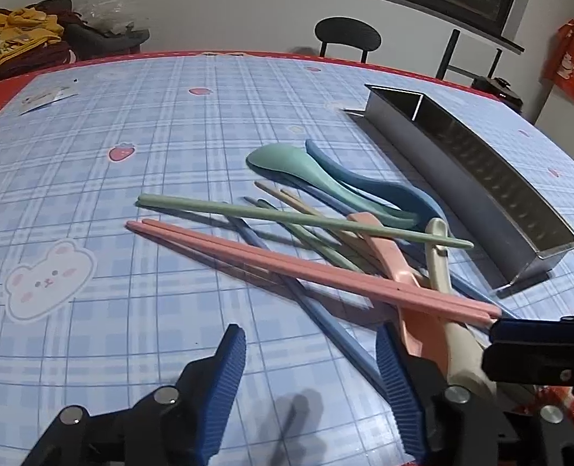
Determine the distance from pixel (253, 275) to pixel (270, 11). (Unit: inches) Around 49.7 inches
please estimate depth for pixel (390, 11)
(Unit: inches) Around 45.4 inches
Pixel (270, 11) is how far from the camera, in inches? Around 42.7 inches
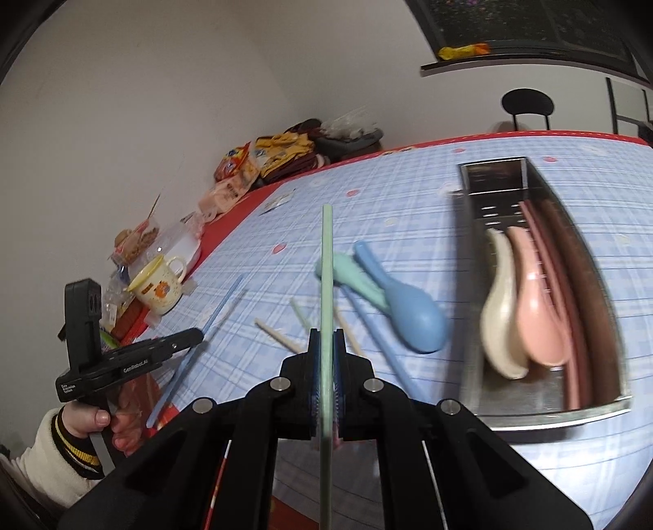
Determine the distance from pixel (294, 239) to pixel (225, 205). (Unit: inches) Around 21.2 inches
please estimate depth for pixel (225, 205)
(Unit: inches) Around 31.4 inches
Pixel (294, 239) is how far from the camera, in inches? Around 15.1 inches
